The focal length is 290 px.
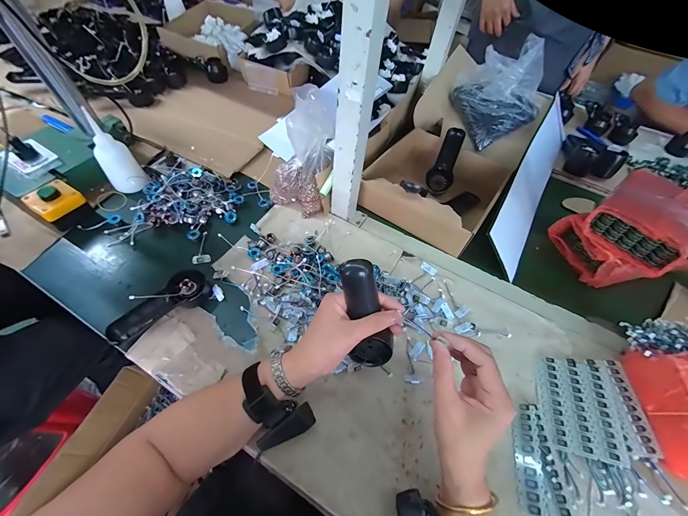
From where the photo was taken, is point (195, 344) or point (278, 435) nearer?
point (278, 435)

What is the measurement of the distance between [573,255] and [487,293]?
0.23 metres

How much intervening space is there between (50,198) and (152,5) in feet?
3.67

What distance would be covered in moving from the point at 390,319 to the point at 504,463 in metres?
0.26

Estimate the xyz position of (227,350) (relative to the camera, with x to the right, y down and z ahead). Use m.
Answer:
(-0.177, 0.141, 0.443)

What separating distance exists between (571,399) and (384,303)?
32.8 cm

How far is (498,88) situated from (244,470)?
0.92m

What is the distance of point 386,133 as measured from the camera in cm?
67.3

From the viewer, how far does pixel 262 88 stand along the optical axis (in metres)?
0.85

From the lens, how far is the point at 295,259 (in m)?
0.51

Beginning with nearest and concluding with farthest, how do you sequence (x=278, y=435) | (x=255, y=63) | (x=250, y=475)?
1. (x=278, y=435)
2. (x=250, y=475)
3. (x=255, y=63)

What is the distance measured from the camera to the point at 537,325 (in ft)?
1.65

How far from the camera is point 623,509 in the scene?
366mm

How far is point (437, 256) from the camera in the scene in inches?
22.73

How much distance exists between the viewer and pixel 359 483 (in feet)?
1.21

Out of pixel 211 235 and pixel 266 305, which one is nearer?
pixel 266 305

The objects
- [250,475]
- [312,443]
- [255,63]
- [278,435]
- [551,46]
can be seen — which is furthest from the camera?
[551,46]

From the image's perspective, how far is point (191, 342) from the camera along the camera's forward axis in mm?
448

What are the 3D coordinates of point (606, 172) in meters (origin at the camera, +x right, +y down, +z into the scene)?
(0.654, -0.213, 0.725)

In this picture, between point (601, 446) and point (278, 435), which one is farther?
point (601, 446)

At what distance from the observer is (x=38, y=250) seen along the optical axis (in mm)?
538

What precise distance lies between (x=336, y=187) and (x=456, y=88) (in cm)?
44.3

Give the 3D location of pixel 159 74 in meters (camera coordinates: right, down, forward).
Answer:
(-0.536, -0.533, 0.846)
